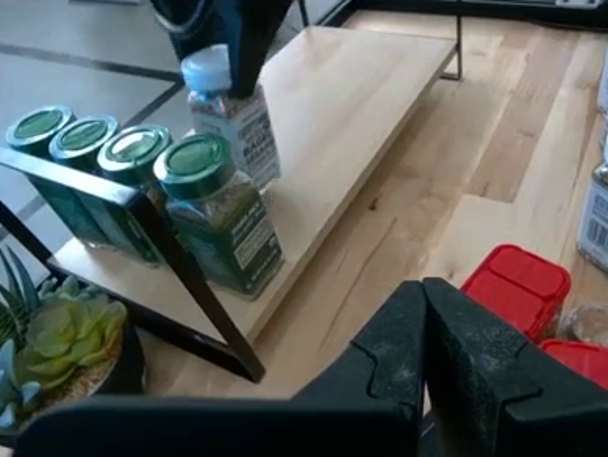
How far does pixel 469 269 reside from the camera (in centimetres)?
37.8

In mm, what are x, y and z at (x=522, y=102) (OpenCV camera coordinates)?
(230, -132, 504)

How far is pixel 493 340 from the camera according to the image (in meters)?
0.071

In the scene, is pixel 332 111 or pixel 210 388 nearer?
pixel 210 388

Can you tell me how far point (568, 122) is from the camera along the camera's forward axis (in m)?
0.467

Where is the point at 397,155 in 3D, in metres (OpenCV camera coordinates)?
(0.093, -0.072, 0.491)

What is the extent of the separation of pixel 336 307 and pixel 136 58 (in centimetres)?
300.2

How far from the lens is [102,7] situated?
3.747 meters

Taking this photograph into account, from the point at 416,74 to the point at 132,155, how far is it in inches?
12.23

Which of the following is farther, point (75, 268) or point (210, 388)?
point (75, 268)

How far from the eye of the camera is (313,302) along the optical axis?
1.294 feet

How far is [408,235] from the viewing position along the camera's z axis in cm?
41.7

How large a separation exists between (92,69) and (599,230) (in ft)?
10.462

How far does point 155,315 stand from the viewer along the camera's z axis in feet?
1.200

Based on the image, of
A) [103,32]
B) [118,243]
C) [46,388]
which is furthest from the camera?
[103,32]

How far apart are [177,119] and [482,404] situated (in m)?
2.501

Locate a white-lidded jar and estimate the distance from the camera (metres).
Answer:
[233,115], 0.348 metres

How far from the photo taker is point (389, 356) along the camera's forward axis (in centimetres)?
6.9
